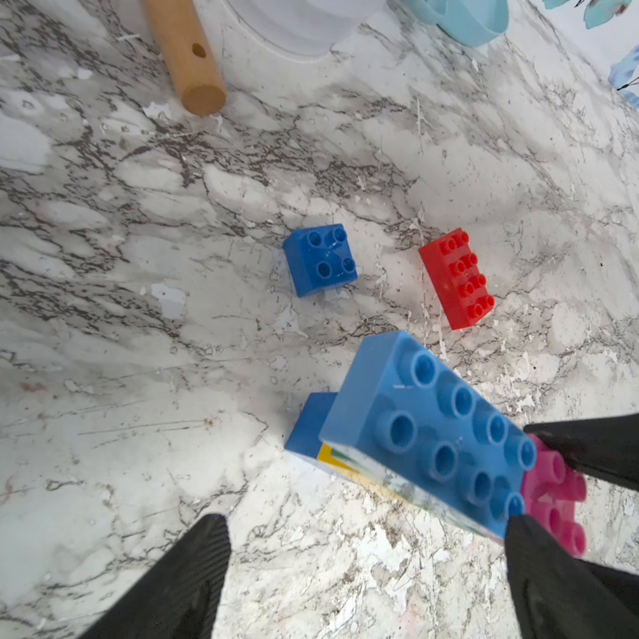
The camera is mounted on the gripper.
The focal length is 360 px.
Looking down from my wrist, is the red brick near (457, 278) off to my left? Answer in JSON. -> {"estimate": false}
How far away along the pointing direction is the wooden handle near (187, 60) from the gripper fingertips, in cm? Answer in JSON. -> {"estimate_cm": 13.5}
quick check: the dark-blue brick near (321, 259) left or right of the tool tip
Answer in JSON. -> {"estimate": "left"}
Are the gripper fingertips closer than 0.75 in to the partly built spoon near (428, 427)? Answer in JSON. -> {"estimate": false}
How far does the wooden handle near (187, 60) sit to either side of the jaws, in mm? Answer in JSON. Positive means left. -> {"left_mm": 81}
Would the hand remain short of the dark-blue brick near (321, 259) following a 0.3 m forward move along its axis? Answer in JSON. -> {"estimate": false}
